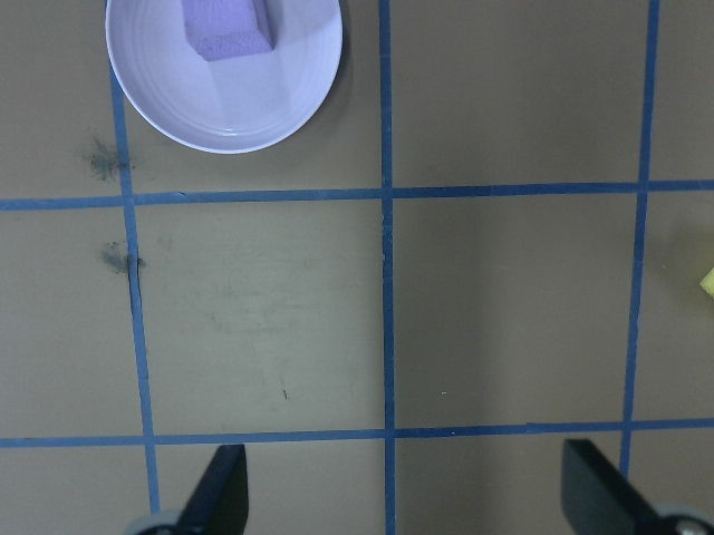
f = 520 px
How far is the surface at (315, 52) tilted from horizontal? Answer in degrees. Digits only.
25

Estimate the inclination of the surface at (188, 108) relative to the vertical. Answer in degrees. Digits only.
77

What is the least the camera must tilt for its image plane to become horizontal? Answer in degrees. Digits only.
9

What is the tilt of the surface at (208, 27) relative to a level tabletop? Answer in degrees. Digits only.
5

